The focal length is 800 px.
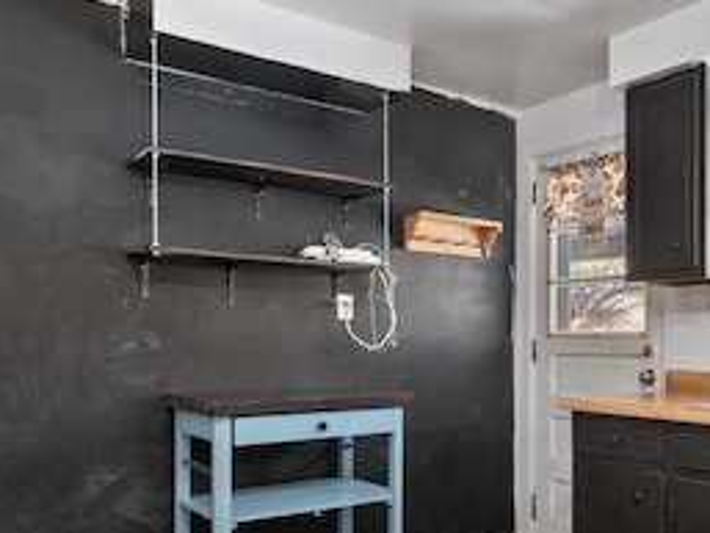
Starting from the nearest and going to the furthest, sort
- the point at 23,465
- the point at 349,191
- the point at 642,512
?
the point at 642,512 → the point at 23,465 → the point at 349,191

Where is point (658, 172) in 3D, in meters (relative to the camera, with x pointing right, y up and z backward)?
(1.19, 0.38, -3.00)

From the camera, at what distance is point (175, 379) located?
328cm

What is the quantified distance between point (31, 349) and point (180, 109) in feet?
3.45

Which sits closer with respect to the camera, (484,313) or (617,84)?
(617,84)

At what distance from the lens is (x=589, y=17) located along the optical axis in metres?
3.14

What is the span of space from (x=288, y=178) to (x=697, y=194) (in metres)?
1.60

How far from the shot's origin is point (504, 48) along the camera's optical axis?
3511 millimetres

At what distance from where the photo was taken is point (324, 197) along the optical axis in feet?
12.0

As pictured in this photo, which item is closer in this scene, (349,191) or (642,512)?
(642,512)

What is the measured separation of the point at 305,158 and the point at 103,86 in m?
0.80

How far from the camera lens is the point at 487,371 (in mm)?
4045

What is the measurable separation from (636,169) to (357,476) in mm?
1811

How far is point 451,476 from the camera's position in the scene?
3.88m

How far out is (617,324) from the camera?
3.72 metres

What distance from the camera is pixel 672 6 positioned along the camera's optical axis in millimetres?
2964

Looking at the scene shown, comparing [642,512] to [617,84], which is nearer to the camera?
[642,512]

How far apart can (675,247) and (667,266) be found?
86 millimetres

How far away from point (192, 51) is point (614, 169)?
6.30 ft

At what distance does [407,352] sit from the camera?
3813 millimetres

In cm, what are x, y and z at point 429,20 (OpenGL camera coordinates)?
(33, 97, -333)

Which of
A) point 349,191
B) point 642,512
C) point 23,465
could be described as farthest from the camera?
point 349,191

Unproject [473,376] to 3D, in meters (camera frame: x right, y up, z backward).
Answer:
(0.61, -0.56, -3.99)
